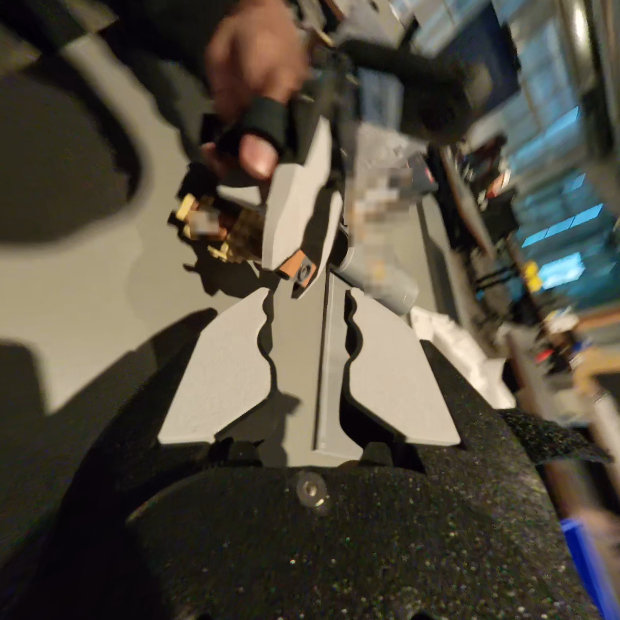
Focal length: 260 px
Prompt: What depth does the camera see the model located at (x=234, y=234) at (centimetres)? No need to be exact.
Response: About 16 cm.

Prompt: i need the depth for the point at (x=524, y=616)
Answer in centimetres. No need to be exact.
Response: I'd say 4 cm.

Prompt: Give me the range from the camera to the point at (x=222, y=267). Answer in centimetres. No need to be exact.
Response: 21 cm.

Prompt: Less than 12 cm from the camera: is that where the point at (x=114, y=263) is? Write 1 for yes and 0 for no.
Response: 0

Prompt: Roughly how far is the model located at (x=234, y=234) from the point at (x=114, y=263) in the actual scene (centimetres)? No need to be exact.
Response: Straight line: 7 cm.

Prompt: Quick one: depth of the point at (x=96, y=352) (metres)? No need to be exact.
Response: Depth: 0.14 m.

